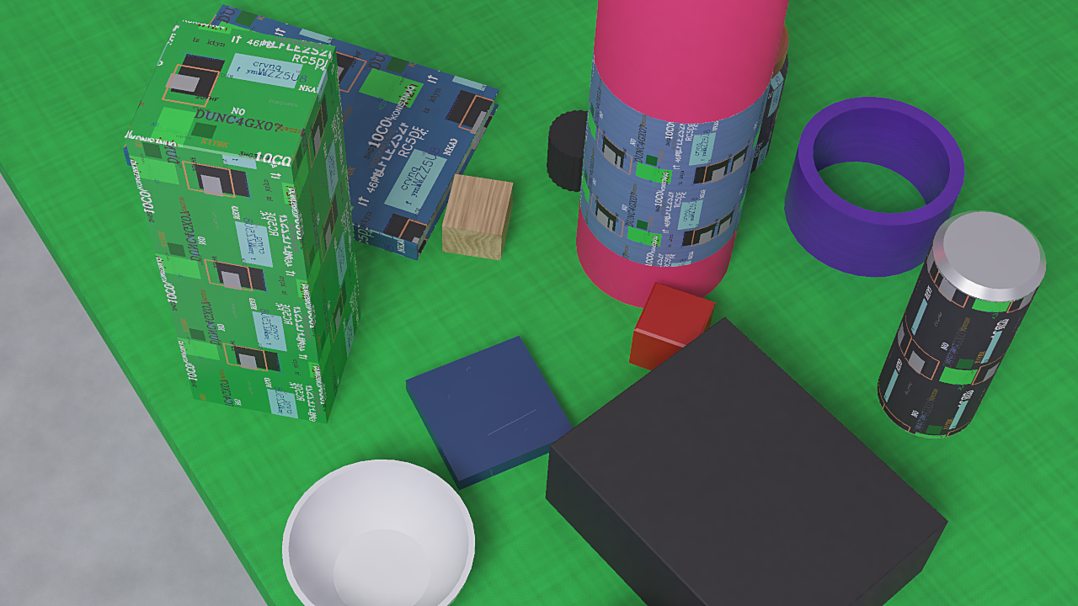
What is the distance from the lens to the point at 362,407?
2.792 ft

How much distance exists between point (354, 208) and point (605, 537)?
9.69 inches

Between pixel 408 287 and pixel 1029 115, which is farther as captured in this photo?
pixel 1029 115

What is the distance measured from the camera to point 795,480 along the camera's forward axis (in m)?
0.772

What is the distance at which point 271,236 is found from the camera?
71.5 centimetres

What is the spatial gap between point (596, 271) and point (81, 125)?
319 millimetres

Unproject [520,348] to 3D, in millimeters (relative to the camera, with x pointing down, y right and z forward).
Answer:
(24, -10, 864)

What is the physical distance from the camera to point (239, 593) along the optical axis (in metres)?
1.566

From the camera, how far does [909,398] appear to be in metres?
0.829

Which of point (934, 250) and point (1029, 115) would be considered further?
point (1029, 115)

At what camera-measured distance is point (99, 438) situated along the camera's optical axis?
5.437ft

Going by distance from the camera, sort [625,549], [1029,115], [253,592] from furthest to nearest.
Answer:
1. [253,592]
2. [1029,115]
3. [625,549]

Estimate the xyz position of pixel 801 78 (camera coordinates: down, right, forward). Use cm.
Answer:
(-13.8, 16.1, 99.6)

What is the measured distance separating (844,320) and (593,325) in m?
0.139

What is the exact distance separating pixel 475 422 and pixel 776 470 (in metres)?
0.160

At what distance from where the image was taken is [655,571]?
2.492 feet

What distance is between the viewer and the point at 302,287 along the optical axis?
2.439 ft
